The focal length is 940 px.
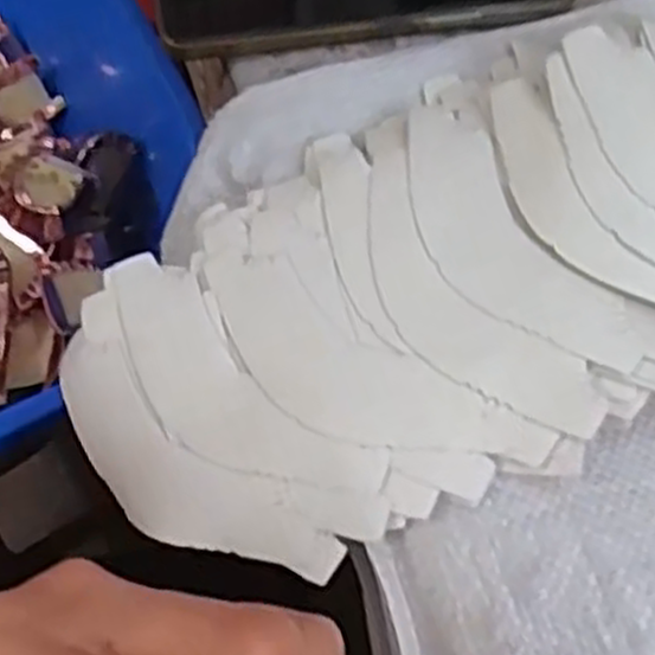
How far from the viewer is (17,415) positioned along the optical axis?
0.402 m

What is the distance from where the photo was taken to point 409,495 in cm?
28.7

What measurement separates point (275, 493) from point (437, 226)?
0.103 metres

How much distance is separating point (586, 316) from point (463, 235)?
0.048 m

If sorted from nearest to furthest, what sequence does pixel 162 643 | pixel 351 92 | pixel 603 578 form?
pixel 162 643, pixel 603 578, pixel 351 92

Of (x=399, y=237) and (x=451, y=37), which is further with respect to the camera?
(x=451, y=37)

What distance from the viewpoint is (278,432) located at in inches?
11.81

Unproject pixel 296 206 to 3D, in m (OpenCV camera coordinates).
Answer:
(-0.011, -0.042, 0.327)

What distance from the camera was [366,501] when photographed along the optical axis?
28.8 cm

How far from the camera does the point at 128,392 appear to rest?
31.7cm

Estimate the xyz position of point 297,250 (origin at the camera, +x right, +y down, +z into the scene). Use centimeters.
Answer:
(-1.0, -2.6, 31.9)

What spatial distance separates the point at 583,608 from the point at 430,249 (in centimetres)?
12.1

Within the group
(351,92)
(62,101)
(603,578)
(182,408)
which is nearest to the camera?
(603,578)

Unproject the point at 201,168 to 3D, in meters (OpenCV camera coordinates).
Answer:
(-0.047, -0.060, 0.355)

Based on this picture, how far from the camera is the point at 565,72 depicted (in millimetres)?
326

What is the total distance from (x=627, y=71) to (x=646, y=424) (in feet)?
0.389

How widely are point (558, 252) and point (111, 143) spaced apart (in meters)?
0.285

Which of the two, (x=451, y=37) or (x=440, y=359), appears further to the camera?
(x=451, y=37)

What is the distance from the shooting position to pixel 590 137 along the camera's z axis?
12.47 inches

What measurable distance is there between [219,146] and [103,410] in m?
0.108

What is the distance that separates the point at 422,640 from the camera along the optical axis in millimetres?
281

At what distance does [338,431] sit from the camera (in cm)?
29.5

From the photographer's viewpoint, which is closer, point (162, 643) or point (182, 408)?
point (162, 643)
